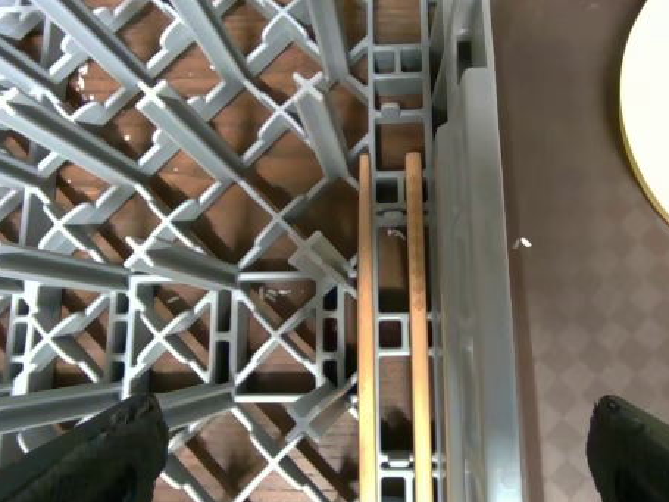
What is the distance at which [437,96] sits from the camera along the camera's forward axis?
216 millimetres

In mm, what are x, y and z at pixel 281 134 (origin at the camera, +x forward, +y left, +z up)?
(250, 27, 60)

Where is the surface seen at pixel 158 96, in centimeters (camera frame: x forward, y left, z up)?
(16.3, 5.8, 5.1)

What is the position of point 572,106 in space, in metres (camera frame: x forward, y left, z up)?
(0.231, -0.120, 0.073)

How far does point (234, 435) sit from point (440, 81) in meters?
0.187

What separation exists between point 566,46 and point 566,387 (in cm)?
17.1

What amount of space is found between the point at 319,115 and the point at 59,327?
0.159 metres

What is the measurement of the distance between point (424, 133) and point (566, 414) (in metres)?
0.149

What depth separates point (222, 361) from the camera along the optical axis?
226 millimetres

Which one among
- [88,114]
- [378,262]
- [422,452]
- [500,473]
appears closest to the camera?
[500,473]

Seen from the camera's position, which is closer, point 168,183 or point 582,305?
point 582,305

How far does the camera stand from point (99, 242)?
0.257 m

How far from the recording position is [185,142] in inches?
7.57

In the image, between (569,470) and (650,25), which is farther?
(650,25)

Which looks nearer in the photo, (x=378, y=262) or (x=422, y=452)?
(x=422, y=452)

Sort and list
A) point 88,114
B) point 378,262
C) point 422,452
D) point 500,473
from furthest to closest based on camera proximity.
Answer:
point 88,114 > point 378,262 > point 422,452 > point 500,473

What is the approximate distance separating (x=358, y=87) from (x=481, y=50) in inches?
3.96

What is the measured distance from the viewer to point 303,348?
223 mm

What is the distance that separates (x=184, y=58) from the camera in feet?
0.882

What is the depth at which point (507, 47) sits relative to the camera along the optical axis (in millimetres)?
244

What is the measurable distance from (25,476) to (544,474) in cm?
20.7

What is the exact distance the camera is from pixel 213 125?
0.849ft

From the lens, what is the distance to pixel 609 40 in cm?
23.4
